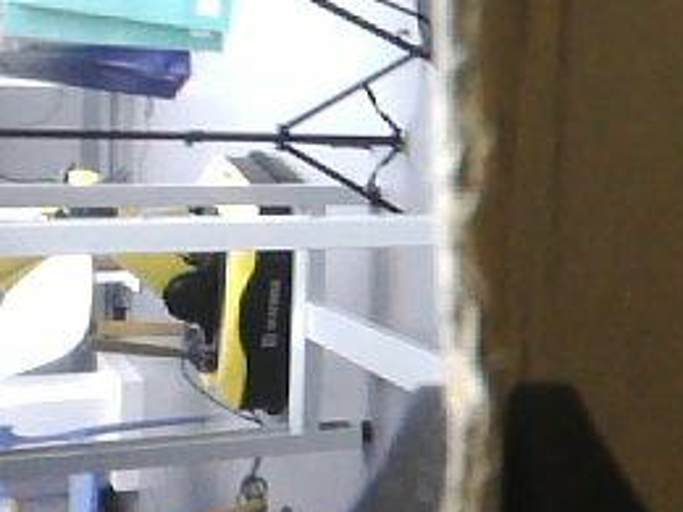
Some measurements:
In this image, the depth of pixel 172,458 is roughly 3.85 m.
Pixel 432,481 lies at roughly 0.10 m from the camera.
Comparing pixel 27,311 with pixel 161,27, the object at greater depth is pixel 27,311.
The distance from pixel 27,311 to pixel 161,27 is 2.65 m.
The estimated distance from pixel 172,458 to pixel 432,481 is 3.83 m.
